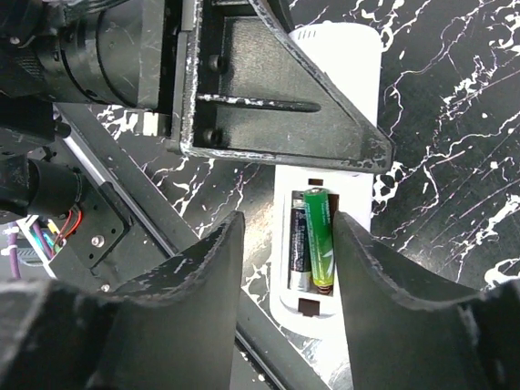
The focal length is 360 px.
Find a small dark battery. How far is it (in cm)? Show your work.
Position in the image: (300, 266)
Endpoints: (300, 191), (300, 290)
Size in the image = 290 - 191 = 99 px
True size ~ 4.3 cm
Depth = focal length * true size / size in the image = 360 * 4.3 / 99 = 15.6 cm
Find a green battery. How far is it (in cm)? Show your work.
Position in the image: (316, 196)
Endpoints: (315, 189), (326, 293)
Size in the image = sqrt((326 - 315)**2 + (293 - 189)**2) = 105 px
True size ~ 4.6 cm
Depth = focal length * true size / size in the image = 360 * 4.6 / 105 = 15.8 cm
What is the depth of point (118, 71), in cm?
16.6
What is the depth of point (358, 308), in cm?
10.0
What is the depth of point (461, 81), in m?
0.350
